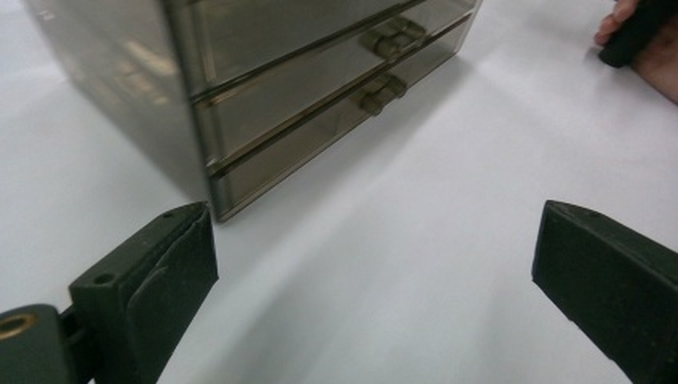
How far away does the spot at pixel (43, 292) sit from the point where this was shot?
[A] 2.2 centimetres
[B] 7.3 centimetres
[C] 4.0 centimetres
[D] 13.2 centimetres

[D]

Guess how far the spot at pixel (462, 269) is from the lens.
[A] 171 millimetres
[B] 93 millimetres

[A]

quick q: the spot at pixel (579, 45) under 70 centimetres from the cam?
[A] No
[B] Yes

[B]

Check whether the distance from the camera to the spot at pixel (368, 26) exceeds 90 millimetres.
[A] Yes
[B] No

[A]

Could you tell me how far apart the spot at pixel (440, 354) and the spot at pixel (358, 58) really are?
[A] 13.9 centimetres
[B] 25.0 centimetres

[A]

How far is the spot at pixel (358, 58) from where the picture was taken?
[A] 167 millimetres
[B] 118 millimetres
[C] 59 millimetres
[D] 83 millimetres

[A]

